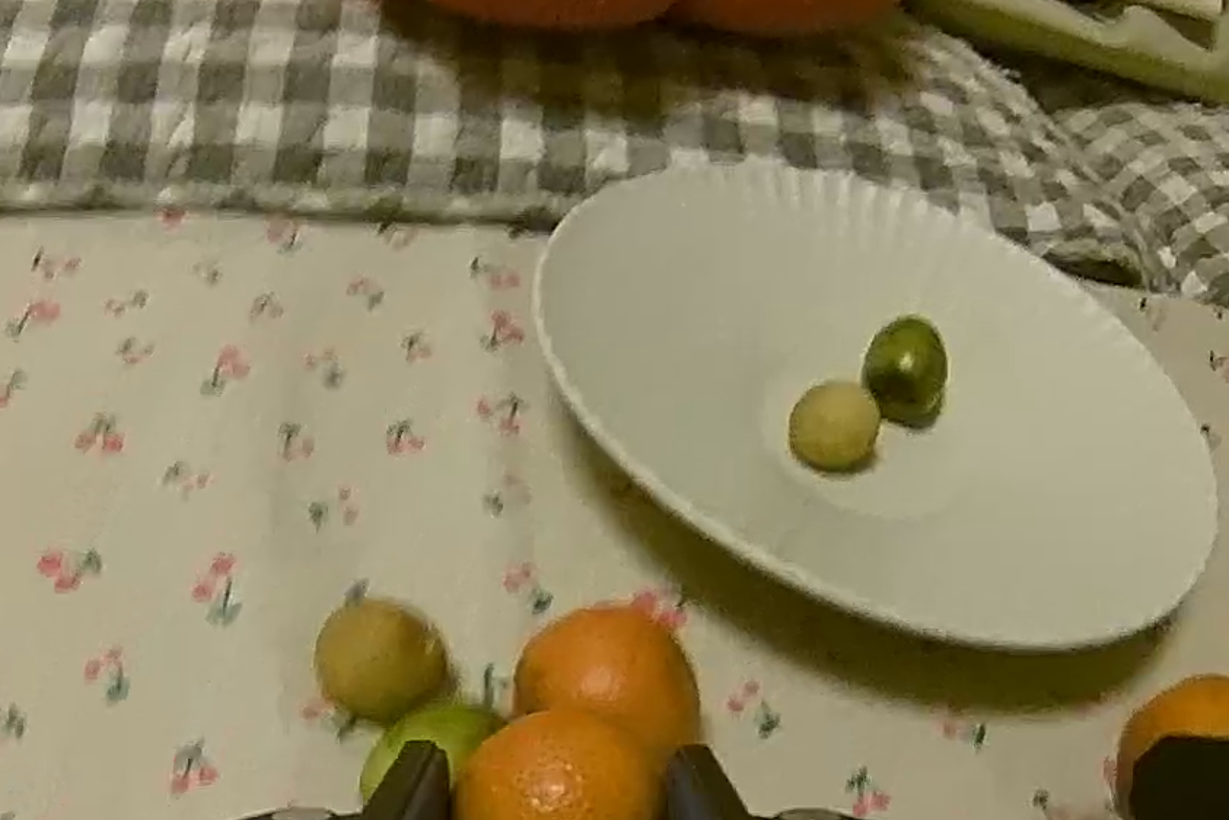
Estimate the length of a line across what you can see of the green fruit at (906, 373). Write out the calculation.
Physical span: about 3.4 cm
Endpoints: (906, 317), (906, 425)
Span in pixels = 425 - 317 = 108 px
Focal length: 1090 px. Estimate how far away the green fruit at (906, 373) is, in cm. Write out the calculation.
Depth = focal length * physical span / span in pixels = 1090 * 3.4 / 108 = 34.3 cm
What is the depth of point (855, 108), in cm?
41.1
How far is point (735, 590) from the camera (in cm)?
27.7
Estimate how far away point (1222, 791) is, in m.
0.14
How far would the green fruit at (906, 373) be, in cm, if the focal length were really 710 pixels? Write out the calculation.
Depth = focal length * physical span / span in pixels = 710 * 3.4 / 108 = 22.4 cm
